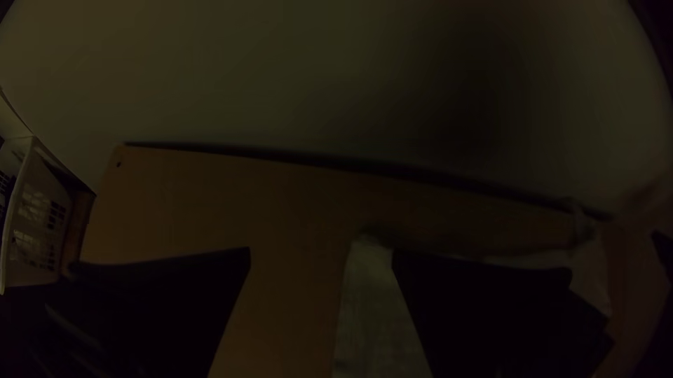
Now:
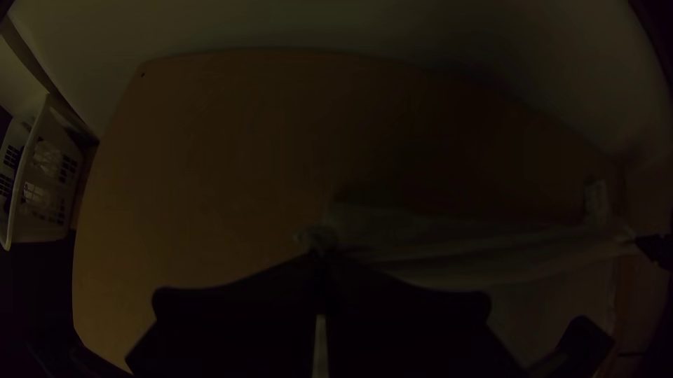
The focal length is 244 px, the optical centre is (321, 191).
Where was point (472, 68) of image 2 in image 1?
[490, 170]
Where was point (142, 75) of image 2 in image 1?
[119, 162]
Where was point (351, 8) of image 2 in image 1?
[363, 114]
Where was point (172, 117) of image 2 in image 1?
[153, 239]
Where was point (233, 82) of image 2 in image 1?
[217, 202]
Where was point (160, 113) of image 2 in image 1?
[140, 228]
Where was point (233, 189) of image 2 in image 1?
[227, 341]
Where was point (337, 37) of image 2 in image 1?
[342, 143]
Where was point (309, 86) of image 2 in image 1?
[306, 218]
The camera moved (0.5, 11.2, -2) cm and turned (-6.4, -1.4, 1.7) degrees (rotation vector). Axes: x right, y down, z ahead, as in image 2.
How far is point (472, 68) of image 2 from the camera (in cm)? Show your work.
Same point in image 1: (490, 170)
Lens distortion: too large to triangulate
Estimated depth ~ 25.7 cm
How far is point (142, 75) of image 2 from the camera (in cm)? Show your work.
Same point in image 1: (119, 162)
Lens distortion: too large to triangulate
Estimated depth ~ 24.6 cm
